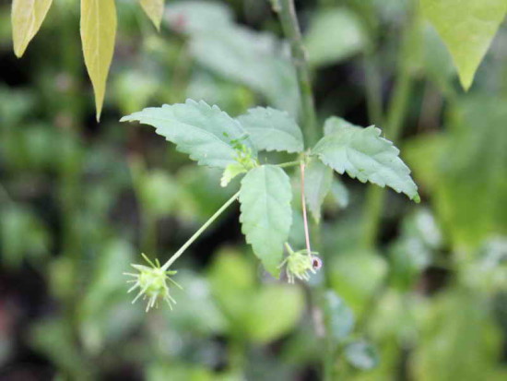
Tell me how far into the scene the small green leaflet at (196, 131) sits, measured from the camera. Approximately 12.0 inches.
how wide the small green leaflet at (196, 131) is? Approximately 0.6 inches.
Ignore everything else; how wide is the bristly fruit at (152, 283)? Approximately 0.6 inches.
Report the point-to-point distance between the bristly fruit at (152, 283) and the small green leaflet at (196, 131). Approximately 1.8 inches.
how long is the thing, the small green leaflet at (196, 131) Approximately 1.5 inches.
